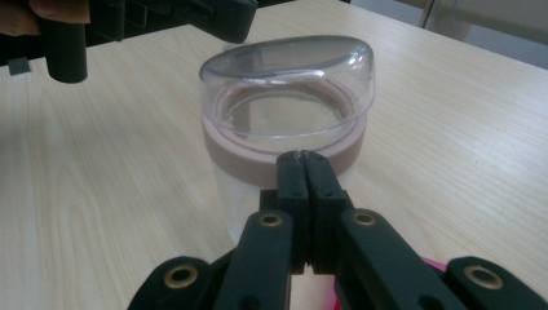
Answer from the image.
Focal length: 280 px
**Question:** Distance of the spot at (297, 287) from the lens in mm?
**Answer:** 163 mm

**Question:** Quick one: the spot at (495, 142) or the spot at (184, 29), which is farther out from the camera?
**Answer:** The spot at (184, 29)

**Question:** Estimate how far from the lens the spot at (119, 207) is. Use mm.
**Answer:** 202 mm

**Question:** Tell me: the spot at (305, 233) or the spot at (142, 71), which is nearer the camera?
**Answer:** The spot at (305, 233)

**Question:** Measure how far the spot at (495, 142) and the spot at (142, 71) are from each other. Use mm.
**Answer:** 389 mm

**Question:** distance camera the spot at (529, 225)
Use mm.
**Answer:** 194 mm

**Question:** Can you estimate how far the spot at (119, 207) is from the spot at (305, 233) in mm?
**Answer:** 174 mm

